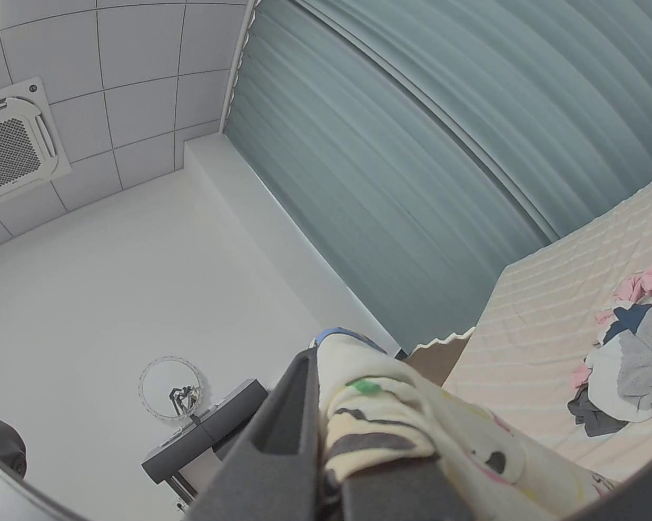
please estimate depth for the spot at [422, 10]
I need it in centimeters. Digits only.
94.2
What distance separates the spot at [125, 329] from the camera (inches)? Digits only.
75.3
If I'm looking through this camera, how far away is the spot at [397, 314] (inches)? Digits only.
89.1
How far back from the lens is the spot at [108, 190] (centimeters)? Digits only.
216.8
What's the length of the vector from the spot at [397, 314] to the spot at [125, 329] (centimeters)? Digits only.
223.5
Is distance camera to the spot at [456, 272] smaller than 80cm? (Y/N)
N
